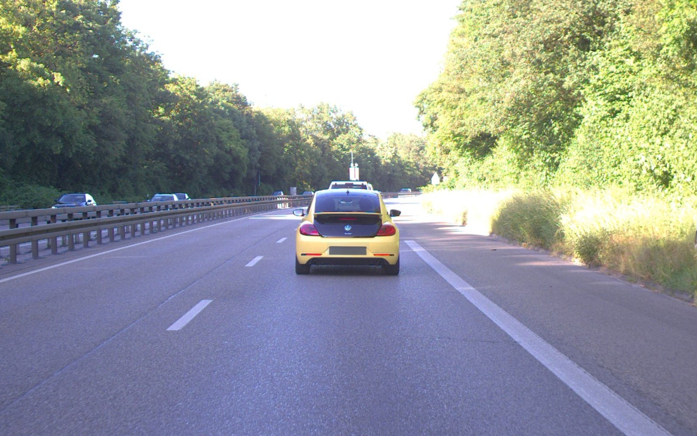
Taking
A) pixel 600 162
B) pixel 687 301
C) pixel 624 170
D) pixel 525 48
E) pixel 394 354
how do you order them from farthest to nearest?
pixel 525 48 → pixel 600 162 → pixel 624 170 → pixel 687 301 → pixel 394 354

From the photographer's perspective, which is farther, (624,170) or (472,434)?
(624,170)

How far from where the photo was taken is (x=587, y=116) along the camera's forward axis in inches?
2132

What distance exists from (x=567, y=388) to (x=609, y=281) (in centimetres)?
1289

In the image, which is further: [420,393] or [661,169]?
[661,169]

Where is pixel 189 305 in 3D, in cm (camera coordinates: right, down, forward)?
(-200, 110, 1794)

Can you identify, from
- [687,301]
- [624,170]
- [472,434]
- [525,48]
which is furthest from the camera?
[525,48]

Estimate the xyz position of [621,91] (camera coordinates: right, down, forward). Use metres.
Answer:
(8.38, -3.86, 43.48)

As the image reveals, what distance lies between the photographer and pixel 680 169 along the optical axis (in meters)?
35.1

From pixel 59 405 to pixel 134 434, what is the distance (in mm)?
1321

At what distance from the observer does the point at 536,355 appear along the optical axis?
12846 mm

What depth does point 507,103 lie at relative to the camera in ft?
176

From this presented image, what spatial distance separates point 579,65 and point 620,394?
4247 cm

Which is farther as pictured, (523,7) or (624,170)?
(523,7)

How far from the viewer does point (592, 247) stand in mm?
27820

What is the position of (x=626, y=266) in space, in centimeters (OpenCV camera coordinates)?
(497, 86, 2532)

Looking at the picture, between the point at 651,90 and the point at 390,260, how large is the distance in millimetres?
20241

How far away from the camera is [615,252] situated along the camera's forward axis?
26355mm

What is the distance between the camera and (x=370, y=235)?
22.7 metres

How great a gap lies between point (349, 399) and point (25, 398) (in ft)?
7.65

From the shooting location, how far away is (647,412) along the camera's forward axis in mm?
9802

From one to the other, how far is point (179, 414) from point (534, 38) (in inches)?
1692

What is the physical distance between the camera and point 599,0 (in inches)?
2023
